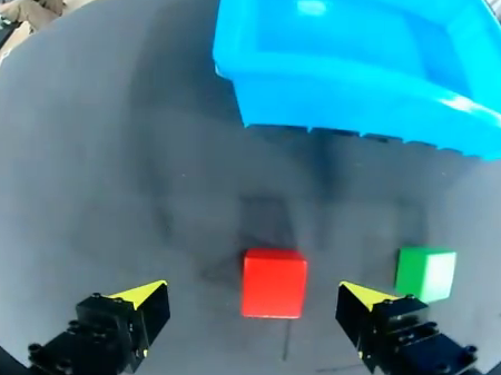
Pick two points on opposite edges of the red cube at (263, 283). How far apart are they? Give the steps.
Actual size ~ 3.0 cm
Edge pixels: (240, 282), (305, 285)
Apparent size = sqrt((305 - 240)**2 + (285 - 282)**2) = 65 px
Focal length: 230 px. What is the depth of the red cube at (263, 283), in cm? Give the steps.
Depth = focal length * actual size / apparent size = 230 * 3.0 / 65 = 10.6 cm
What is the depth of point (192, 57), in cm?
14.1
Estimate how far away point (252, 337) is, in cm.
12.8
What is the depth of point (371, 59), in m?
0.132
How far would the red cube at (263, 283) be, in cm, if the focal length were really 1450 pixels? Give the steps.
Depth = focal length * actual size / apparent size = 1450 * 3.0 / 65 = 66.9 cm
